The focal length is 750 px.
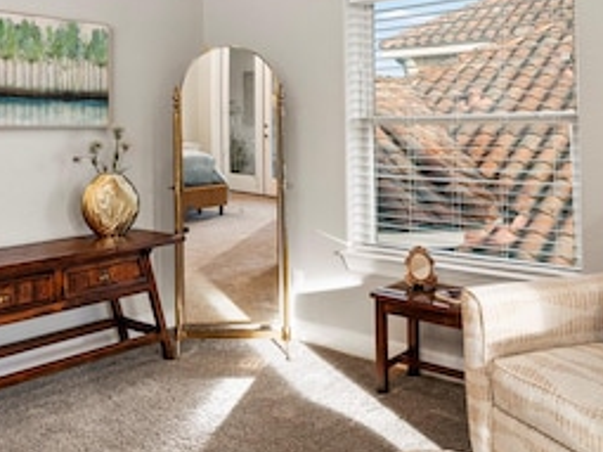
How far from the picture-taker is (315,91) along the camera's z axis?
164 inches

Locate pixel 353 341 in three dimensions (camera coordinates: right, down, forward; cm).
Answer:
(25, 60, 419)

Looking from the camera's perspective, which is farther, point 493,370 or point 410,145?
point 410,145

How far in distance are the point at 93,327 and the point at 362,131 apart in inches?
68.6

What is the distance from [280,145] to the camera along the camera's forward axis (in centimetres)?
421

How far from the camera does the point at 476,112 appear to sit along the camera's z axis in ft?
12.1

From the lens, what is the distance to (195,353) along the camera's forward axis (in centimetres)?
414

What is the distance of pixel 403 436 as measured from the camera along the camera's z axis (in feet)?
10.4

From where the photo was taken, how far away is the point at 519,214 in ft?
11.9

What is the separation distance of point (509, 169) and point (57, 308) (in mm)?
2156

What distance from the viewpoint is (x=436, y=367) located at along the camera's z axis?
142 inches

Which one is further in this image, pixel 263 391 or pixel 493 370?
pixel 263 391

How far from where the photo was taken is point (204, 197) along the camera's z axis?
431 centimetres

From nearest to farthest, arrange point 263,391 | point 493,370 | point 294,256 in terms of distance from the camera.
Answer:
point 493,370, point 263,391, point 294,256

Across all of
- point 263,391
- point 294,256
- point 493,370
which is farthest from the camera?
point 294,256

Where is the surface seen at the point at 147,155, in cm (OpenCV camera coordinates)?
(-90, -41, 430)

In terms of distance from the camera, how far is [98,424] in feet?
10.3

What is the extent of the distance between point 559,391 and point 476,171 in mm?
1493

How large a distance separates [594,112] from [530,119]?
0.95ft

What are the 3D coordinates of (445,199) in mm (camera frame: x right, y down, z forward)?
(688, -144, 3854)

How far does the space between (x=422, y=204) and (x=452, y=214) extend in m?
0.18

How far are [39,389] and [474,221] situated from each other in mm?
2203

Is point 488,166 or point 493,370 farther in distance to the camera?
point 488,166
